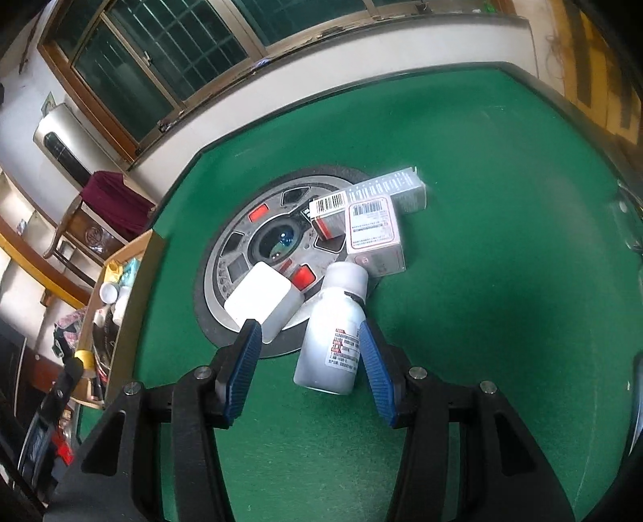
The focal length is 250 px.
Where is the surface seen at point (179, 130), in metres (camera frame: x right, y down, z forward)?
(-0.803, -0.832, 1.226)

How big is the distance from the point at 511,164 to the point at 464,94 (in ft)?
0.632

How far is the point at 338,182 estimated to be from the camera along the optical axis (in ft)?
0.814

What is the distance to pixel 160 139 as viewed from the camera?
1276 mm

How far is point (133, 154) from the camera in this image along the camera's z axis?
54.96 inches

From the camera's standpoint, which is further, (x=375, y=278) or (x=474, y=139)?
(x=474, y=139)

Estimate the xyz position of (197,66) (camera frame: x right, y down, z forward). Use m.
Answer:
(-0.680, -1.203, 1.029)

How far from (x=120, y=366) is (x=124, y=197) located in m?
0.971

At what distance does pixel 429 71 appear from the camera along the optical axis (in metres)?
0.337

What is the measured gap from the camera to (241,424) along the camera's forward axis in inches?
5.89

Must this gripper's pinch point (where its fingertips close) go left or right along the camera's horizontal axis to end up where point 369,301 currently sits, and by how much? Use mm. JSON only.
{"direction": "right", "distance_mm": 40}

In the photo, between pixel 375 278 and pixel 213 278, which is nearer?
pixel 375 278

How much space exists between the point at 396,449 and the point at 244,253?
0.719 feet

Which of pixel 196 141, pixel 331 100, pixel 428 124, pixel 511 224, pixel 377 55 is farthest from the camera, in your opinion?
pixel 196 141

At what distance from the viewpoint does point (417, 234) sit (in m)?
0.174

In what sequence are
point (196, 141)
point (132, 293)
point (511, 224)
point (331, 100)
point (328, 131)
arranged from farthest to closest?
point (196, 141), point (331, 100), point (328, 131), point (132, 293), point (511, 224)

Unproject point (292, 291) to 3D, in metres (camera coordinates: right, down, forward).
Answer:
(-0.012, 0.018, 0.169)

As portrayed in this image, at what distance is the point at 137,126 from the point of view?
1.295 meters

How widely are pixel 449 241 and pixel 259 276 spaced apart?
143mm

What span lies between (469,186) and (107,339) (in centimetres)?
45.7

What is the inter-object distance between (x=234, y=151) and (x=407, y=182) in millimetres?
431

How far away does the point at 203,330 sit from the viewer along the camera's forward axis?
22.0 cm

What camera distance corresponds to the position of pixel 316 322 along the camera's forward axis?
0.136 metres

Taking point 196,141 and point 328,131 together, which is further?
point 196,141

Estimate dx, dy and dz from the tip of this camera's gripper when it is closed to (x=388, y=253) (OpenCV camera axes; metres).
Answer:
(0.047, -0.043, 0.016)

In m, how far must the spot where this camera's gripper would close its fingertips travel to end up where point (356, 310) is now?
0.028

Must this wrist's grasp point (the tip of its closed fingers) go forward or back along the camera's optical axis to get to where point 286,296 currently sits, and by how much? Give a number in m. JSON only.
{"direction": "forward", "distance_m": 0.038}
